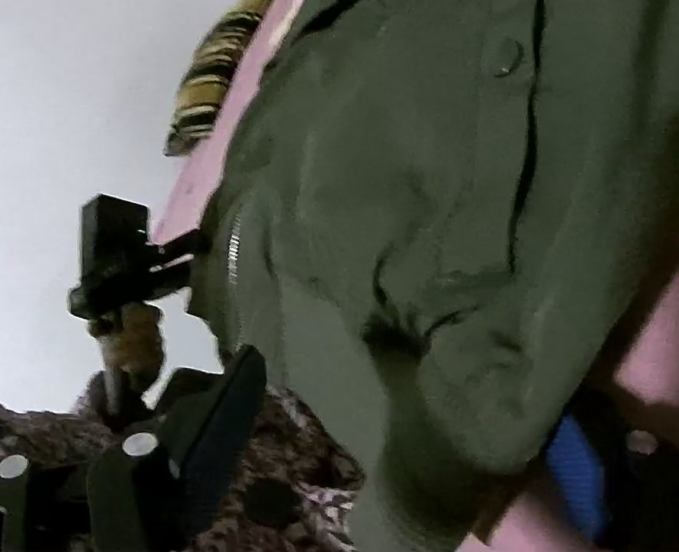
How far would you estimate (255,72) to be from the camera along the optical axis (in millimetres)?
729

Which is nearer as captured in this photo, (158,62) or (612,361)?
(612,361)

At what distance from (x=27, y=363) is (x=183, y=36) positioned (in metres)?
1.065

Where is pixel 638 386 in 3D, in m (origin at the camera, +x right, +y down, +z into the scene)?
(0.072, 0.029, 0.096)

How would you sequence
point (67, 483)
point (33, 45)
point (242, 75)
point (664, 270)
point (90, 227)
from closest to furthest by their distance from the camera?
point (67, 483), point (664, 270), point (90, 227), point (242, 75), point (33, 45)

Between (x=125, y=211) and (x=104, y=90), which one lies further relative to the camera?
(x=104, y=90)

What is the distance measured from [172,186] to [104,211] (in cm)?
89.2

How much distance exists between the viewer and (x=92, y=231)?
403mm

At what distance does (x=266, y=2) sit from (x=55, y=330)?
1038 millimetres

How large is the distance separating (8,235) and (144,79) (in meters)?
0.598

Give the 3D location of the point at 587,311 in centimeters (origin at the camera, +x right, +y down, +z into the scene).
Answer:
(5.7, 0.9, 9.8)

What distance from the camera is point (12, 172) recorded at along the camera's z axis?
1.067m

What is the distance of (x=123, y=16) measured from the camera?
3.691 ft

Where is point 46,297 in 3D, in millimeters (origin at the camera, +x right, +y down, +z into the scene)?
(-839, 79, 1152)

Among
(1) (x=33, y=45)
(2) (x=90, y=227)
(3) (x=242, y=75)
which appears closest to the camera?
(2) (x=90, y=227)

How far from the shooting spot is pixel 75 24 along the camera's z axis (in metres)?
1.067

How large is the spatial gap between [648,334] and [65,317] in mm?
1390

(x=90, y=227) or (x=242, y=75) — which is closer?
(x=90, y=227)

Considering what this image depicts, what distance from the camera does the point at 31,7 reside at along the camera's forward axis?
0.992 m

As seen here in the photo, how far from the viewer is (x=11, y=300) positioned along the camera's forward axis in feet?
3.636

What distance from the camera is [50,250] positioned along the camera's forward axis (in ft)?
3.751

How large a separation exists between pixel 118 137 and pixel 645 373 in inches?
53.25

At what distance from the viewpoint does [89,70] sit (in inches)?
43.78
